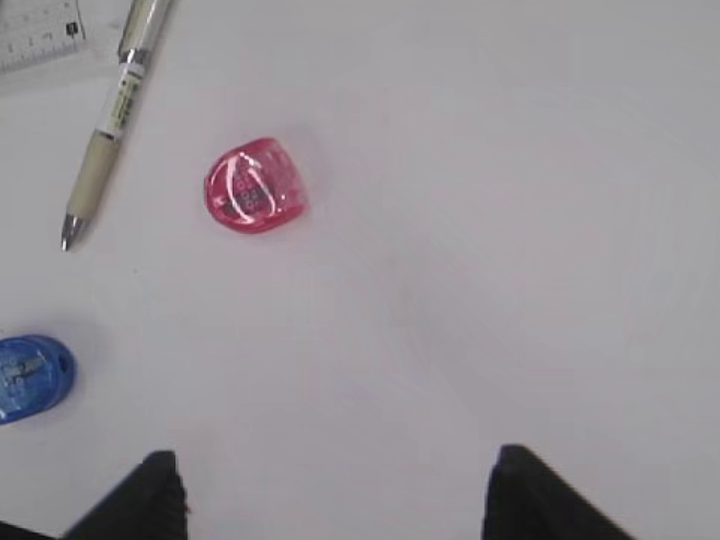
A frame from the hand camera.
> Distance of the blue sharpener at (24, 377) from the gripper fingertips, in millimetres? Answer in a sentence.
From the end effector fingertips to the blue sharpener at (24, 377) it is 246mm.
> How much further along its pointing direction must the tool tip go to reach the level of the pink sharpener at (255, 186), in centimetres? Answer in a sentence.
Along the tool axis, the pink sharpener at (255, 186) sits beyond the tool tip by 21.3cm.
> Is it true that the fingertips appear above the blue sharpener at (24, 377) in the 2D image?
No.
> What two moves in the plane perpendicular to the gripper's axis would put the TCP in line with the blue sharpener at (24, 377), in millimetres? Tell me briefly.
You'd move 131mm to the left and 87mm down.
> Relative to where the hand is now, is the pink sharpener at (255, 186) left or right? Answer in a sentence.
Horizontally, the pink sharpener at (255, 186) is offset from the gripper to the left.
